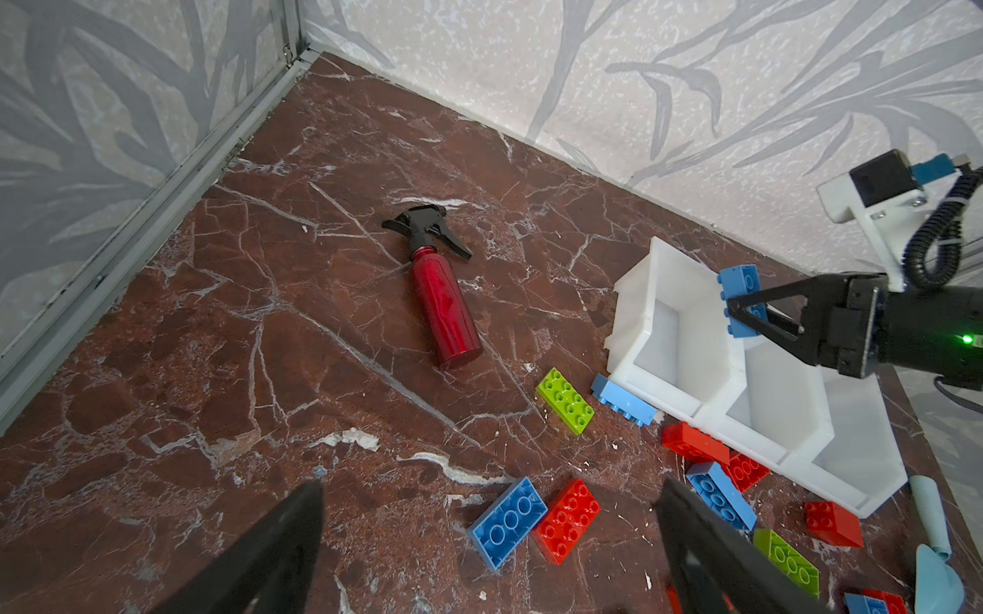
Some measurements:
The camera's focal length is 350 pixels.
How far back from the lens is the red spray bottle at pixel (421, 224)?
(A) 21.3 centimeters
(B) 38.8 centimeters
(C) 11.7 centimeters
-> (B) 38.8 centimeters
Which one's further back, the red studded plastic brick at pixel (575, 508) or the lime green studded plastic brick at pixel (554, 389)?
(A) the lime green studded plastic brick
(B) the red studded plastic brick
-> (A) the lime green studded plastic brick
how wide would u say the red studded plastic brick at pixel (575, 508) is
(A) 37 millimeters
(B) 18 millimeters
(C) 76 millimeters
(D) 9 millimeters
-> (A) 37 millimeters
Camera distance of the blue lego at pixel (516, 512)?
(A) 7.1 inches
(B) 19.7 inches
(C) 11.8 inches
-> (C) 11.8 inches
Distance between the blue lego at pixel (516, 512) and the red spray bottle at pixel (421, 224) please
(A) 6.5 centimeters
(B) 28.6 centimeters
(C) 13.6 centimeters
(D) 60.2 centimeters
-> (B) 28.6 centimeters
